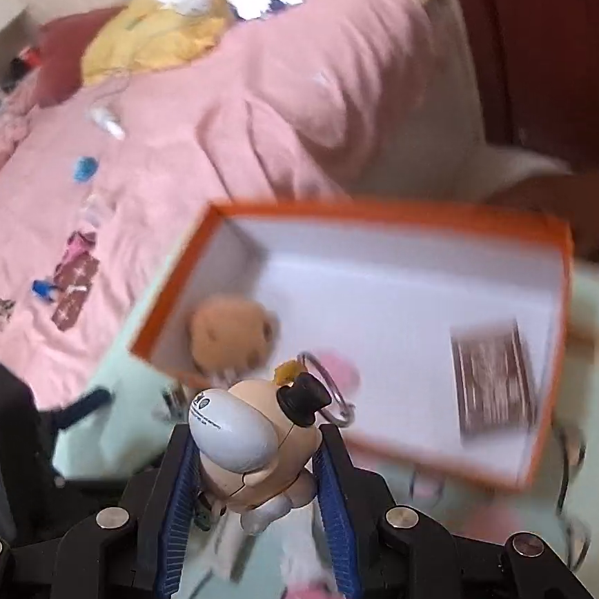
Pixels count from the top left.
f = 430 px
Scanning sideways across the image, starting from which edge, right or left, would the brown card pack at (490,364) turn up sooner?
Right
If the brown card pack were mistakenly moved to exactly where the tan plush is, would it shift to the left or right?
Left
